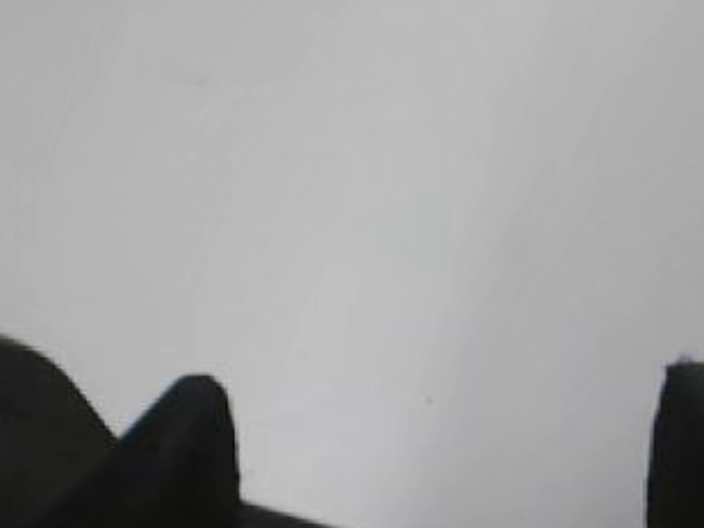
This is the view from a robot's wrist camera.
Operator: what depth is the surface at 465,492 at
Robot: 27.8 centimetres
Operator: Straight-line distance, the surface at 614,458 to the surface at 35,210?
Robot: 17.1 centimetres
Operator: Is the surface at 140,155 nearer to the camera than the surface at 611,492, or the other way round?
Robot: The surface at 611,492
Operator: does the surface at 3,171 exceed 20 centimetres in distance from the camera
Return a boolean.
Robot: True
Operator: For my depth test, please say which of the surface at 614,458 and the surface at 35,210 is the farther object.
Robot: The surface at 35,210
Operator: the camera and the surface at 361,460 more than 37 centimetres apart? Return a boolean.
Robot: False
